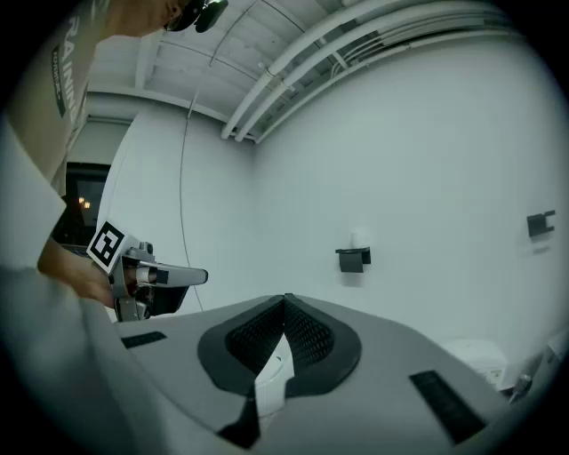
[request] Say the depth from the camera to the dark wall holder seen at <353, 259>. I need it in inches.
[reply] 25.6 inches
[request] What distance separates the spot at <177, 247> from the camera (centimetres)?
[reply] 95.4 centimetres
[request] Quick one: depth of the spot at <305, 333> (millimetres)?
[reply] 69 millimetres
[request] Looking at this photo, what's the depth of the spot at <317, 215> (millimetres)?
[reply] 948 millimetres
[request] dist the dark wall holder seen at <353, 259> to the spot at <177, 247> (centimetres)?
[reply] 130.8 centimetres
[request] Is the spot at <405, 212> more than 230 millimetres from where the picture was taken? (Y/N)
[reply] Y
